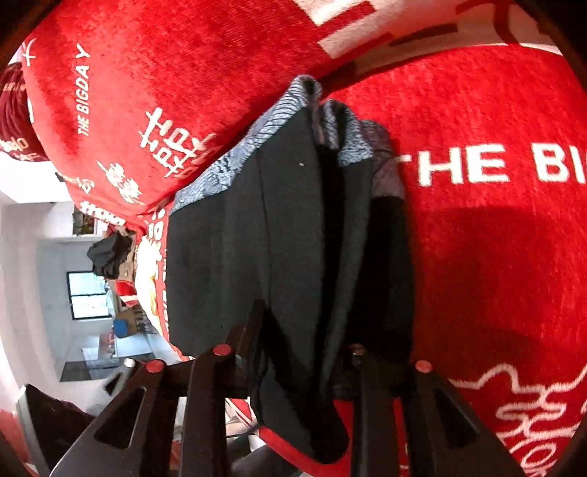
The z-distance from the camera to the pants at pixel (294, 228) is 10 centimetres.
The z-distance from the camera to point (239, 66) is 15 centimetres.
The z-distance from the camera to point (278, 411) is 11 centimetres.
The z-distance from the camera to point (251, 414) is 24 centimetres.
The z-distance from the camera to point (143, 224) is 101 centimetres.
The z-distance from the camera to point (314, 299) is 9 centimetres.
